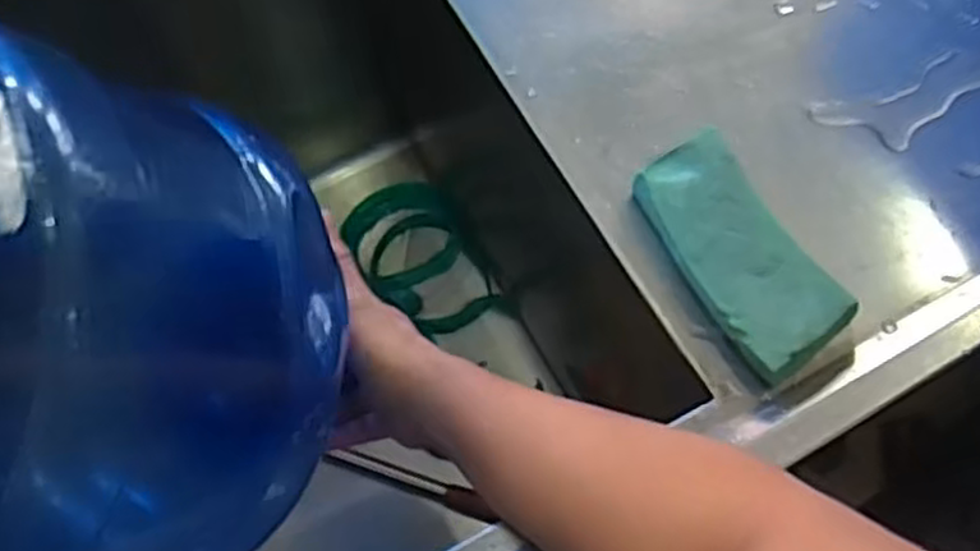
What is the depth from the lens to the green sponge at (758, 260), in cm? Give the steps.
Opposite edges: (656, 158), (819, 354)
Actual size parallel to the image plane: about 14.6 cm
Apparent size = sqrt((819 - 656)^2 + (354 - 158)^2) = 255 px
Focal length: about 910 px
Depth = focal length * actual size / apparent size = 910 * 14.6 / 255 = 52.1 cm
